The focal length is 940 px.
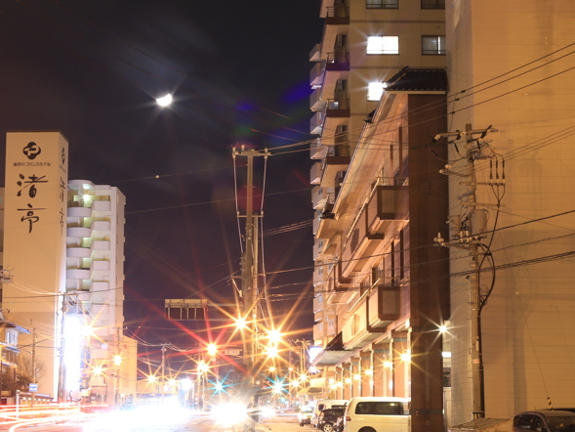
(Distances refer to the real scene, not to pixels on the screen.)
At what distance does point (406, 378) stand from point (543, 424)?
1599cm

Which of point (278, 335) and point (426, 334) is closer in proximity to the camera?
point (426, 334)

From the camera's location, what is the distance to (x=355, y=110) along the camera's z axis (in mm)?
69284

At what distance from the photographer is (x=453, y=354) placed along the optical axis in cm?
3736

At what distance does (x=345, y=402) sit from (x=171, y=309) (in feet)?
45.6

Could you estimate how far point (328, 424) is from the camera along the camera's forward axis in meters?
53.2

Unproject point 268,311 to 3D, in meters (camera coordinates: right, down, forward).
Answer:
(-1.48, 7.58, 74.68)

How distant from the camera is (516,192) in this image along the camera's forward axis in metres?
35.9

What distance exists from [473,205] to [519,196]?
22.2 feet

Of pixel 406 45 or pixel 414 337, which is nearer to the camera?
pixel 414 337

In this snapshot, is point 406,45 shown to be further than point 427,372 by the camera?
Yes

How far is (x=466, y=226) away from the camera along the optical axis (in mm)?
31337

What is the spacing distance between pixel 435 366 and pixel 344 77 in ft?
122

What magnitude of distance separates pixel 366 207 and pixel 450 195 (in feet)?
31.9

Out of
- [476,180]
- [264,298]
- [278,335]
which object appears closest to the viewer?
[476,180]

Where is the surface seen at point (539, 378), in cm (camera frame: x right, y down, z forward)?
(928, 600, 3504)

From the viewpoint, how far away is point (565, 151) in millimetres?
36364

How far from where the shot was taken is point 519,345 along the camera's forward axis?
35222 millimetres

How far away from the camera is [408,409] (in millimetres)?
40228

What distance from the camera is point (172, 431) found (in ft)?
177

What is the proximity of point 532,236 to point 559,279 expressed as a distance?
193cm

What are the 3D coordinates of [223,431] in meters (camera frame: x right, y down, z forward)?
(-3.75, 12.55, 54.36)

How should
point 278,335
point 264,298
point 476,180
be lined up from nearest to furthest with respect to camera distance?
point 476,180 < point 264,298 < point 278,335
